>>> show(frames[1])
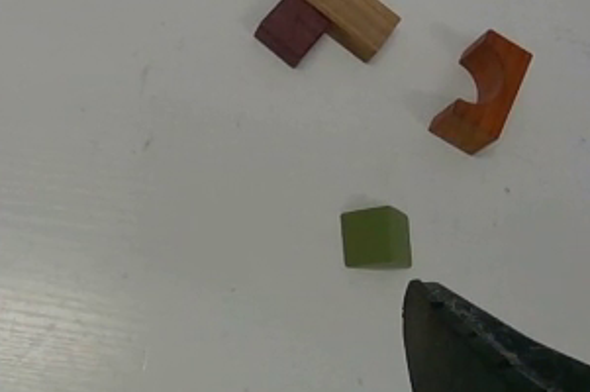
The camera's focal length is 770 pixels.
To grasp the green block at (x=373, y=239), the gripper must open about 1.4 inches.
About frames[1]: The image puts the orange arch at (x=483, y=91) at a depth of 17.4 inches.
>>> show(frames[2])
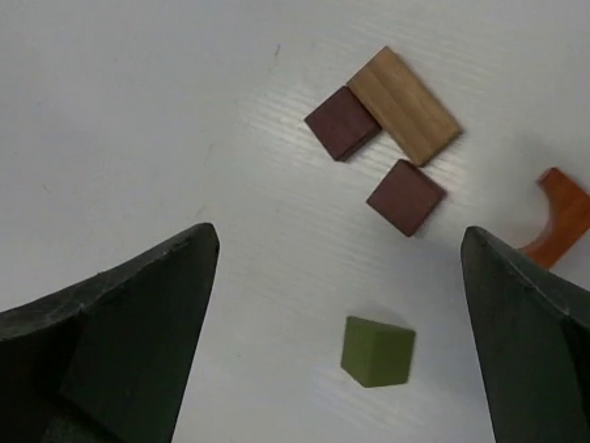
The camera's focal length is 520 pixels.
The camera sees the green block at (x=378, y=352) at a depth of 10.5 inches.
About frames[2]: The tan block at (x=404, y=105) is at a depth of 10.4 inches.
